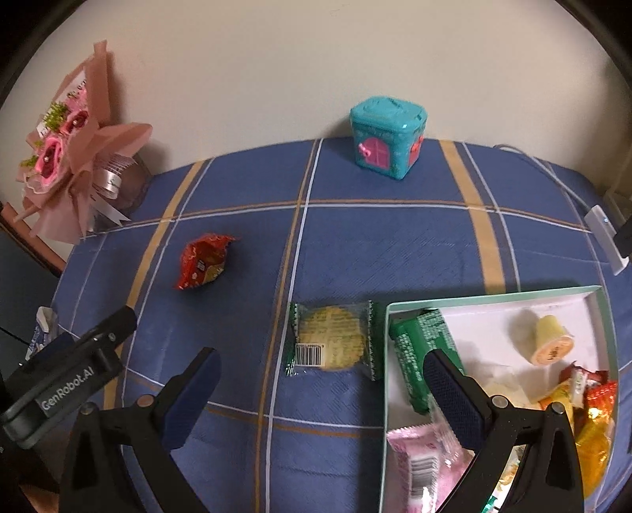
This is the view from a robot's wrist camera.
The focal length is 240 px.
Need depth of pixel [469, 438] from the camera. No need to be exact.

Around 2 inches.

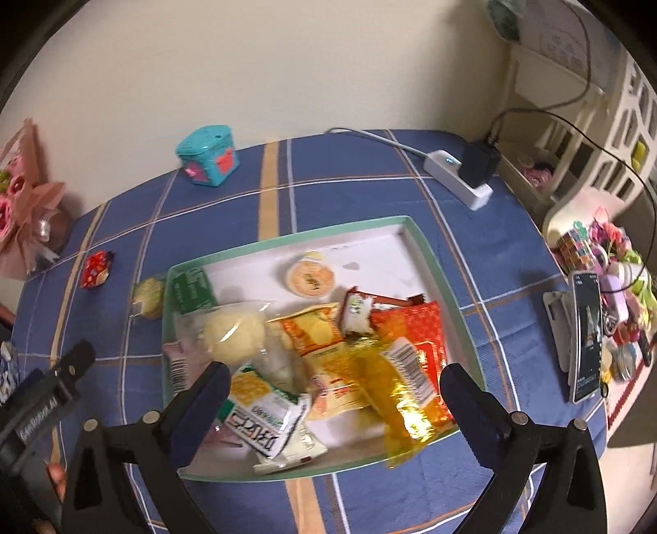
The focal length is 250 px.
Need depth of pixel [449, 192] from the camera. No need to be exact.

Around 14 inches.

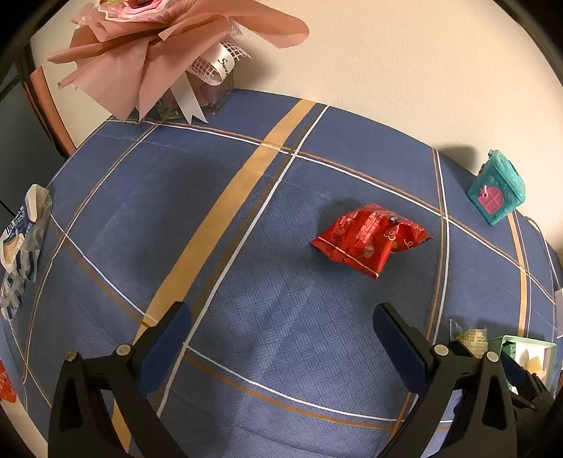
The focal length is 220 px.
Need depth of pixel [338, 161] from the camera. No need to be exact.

Around 9 inches.

